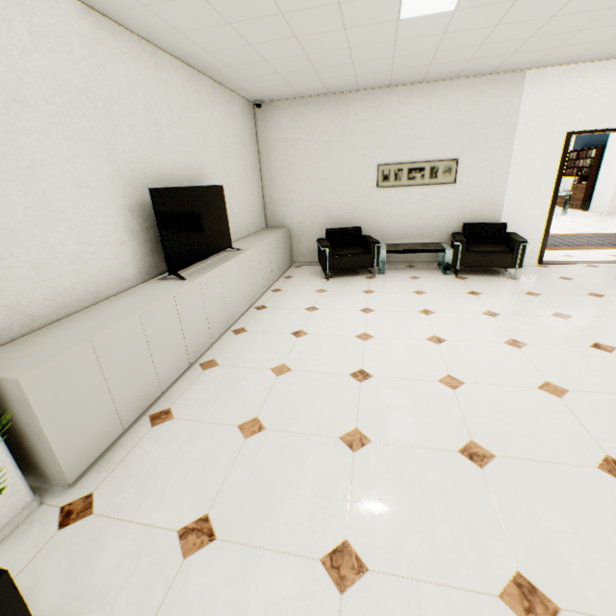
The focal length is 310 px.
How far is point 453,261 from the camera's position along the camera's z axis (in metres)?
5.14

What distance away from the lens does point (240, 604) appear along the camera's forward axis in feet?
4.26

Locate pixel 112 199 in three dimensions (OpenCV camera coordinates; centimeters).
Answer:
(-171, -94, 268)

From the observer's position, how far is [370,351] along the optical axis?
3133mm

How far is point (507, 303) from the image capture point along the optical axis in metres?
4.05

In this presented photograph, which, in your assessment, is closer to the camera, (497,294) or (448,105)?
(497,294)

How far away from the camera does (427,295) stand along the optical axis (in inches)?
176

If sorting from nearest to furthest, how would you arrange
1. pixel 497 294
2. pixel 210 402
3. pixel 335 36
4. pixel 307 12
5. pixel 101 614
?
pixel 101 614
pixel 210 402
pixel 307 12
pixel 335 36
pixel 497 294

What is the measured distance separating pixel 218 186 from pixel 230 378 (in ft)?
8.17

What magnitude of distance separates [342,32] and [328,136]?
2.48m

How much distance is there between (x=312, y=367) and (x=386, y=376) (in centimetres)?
69

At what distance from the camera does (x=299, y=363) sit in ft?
9.87

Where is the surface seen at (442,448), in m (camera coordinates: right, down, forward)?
(0.86, 0.90, 1.98)

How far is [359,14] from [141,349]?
3.48m

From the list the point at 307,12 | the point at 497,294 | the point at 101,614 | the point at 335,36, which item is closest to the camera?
the point at 101,614

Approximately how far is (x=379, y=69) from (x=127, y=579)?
5.64 meters

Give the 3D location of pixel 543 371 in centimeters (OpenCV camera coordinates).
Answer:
(204, 55, 267)

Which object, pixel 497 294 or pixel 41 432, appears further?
pixel 497 294

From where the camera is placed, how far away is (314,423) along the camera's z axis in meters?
2.25

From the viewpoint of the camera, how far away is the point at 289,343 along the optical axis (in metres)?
3.40

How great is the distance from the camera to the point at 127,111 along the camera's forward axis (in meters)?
2.82

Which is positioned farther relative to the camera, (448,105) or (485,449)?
(448,105)

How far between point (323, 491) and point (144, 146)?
11.1 feet
